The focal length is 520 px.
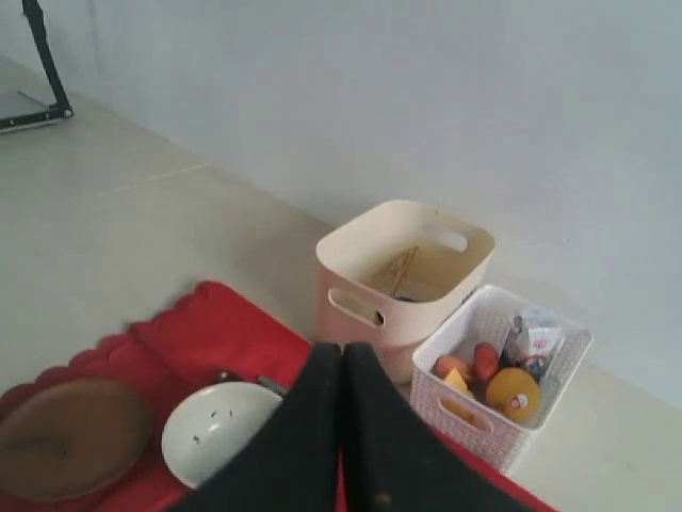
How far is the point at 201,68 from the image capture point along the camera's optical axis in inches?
43.44

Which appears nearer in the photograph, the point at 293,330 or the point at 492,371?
the point at 492,371

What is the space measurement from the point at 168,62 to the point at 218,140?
215 mm

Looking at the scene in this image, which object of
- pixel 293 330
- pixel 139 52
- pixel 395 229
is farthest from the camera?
pixel 139 52

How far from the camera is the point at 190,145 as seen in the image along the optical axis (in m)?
1.24

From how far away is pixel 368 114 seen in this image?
33.24 inches

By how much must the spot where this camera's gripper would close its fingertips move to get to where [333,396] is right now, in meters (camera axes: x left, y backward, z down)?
(0.000, 0.028, -0.004)

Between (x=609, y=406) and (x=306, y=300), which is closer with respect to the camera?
(x=609, y=406)

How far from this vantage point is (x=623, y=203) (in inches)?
24.80

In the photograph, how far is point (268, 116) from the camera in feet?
3.33

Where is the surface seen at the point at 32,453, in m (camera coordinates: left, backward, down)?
(0.303, -0.523, 0.216)

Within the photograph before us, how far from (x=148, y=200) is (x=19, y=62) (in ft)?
3.43

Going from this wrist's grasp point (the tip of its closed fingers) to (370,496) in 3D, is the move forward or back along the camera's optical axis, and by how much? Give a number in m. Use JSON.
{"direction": "back", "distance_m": 0.055}

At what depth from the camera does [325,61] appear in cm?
86.2

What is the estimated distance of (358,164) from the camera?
2.949ft

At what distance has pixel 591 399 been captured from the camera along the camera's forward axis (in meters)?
0.68

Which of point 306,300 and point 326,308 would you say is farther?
point 306,300

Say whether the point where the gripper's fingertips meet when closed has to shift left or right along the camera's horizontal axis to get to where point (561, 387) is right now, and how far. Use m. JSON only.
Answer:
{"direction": "right", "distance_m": 0.241}

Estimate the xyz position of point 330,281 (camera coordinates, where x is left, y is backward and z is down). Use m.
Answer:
(0.010, -0.628, 0.055)

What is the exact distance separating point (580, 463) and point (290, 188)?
678mm

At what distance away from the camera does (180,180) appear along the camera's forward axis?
1.08 meters

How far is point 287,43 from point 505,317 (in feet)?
1.89

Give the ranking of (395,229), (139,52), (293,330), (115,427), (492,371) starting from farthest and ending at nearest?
(139,52)
(395,229)
(293,330)
(492,371)
(115,427)

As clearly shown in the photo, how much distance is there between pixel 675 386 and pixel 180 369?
617 mm

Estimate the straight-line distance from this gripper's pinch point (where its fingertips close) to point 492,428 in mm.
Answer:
473

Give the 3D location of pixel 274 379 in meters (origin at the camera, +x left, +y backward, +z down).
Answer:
(0.078, -0.641, 0.176)

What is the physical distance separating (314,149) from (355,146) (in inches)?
3.90
